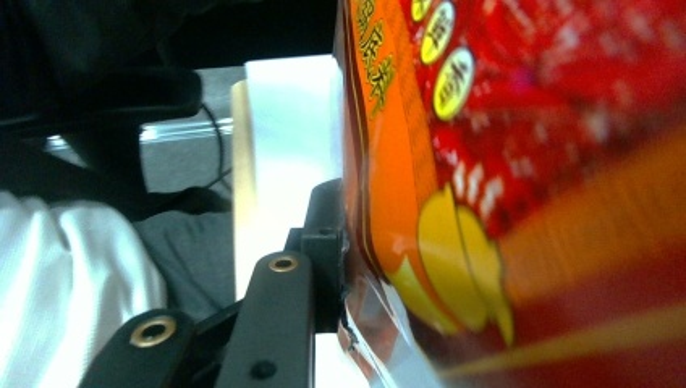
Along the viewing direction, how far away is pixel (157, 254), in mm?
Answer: 378mm.
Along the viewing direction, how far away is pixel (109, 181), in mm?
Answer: 396mm.
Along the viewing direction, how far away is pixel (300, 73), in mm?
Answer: 517mm.
